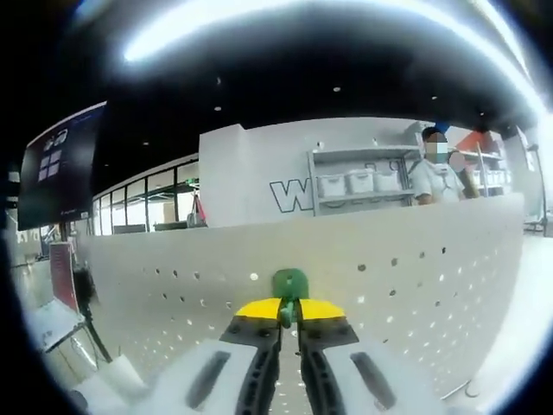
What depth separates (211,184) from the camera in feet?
8.426

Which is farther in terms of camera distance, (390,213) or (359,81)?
(359,81)

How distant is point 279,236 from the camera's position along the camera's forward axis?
0.122 metres

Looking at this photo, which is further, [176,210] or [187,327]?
[176,210]

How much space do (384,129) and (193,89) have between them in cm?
284.3

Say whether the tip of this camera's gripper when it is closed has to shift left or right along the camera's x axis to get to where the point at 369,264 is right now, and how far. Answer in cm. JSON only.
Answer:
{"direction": "right", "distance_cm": 4.5}

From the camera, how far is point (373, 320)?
114 mm

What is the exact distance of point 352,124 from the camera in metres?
2.499

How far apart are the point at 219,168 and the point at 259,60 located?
1.646 metres

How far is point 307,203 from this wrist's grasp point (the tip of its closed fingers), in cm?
247.0

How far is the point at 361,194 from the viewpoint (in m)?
1.883

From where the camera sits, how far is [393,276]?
0.113 meters

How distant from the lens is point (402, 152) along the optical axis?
2082 mm

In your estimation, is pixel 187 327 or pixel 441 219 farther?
pixel 187 327

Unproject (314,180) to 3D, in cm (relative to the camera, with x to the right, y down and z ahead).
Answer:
(29.5, -36.3, 203.6)

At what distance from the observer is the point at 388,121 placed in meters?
2.415

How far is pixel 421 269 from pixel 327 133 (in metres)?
2.787

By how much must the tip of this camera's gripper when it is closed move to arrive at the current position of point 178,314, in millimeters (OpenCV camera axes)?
(-119, 44, 7)

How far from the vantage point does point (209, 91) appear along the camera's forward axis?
1762 mm

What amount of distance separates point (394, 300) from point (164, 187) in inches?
174.57

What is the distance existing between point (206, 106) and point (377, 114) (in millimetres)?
2659

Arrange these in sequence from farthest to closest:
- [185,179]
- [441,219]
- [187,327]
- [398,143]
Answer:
[185,179], [398,143], [187,327], [441,219]

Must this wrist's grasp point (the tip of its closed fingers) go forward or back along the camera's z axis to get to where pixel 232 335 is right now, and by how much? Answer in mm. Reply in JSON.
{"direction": "back", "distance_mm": 69}

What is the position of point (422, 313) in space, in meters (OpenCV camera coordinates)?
(0.118, 0.088, 0.108)

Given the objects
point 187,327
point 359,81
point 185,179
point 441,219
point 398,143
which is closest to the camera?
point 441,219

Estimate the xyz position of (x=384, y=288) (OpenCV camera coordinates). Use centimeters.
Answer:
(7.2, 5.6, 11.3)

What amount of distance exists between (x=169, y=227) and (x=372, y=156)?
3.638 metres
